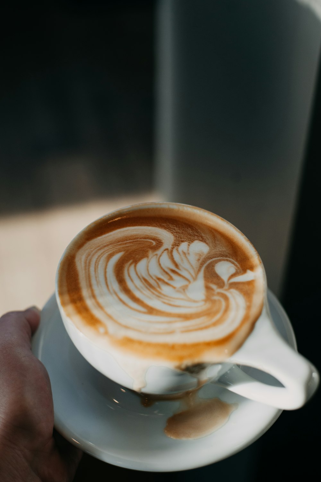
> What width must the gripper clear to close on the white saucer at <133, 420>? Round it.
12 cm
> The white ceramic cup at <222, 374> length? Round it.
12 cm
